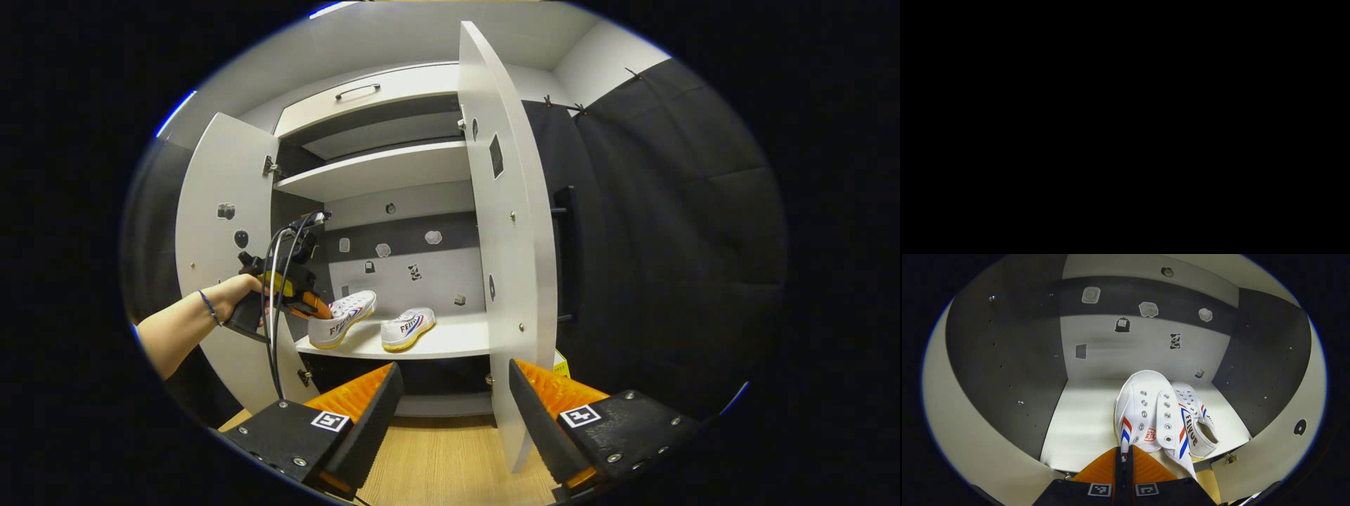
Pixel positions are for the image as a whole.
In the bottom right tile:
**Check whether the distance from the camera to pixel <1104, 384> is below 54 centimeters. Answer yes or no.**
yes

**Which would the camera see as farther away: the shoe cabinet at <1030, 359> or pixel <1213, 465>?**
pixel <1213, 465>

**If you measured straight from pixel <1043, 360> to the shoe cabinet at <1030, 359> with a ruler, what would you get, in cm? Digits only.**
4.9

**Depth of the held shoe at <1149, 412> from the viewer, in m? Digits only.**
0.172

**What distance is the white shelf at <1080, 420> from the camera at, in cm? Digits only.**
27.2

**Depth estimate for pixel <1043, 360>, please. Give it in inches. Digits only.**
9.3

